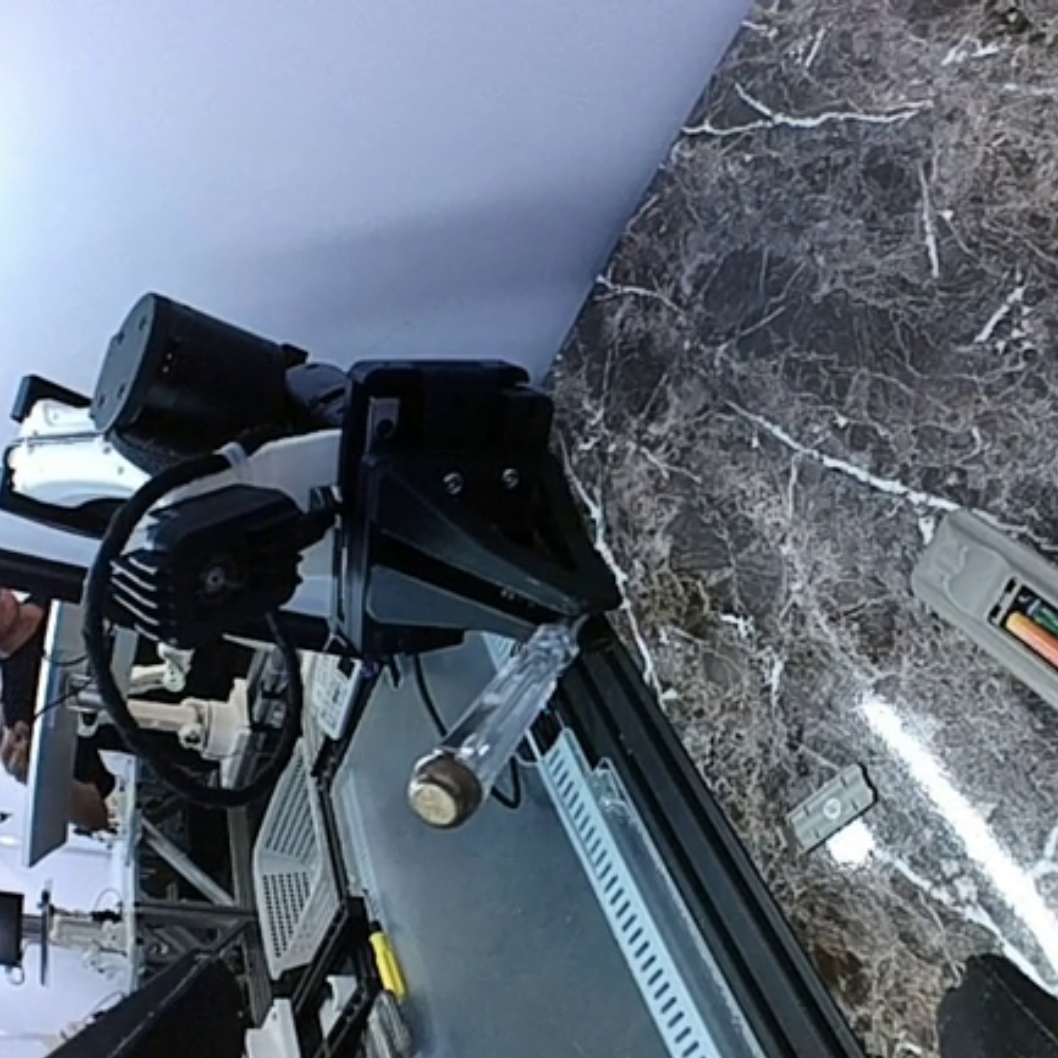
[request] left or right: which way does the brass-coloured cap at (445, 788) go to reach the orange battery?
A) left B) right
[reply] B
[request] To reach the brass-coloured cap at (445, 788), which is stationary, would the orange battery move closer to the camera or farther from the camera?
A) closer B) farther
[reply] A
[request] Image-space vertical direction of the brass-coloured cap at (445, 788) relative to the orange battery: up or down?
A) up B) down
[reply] B
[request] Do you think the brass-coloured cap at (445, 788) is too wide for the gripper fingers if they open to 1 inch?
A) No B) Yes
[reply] A
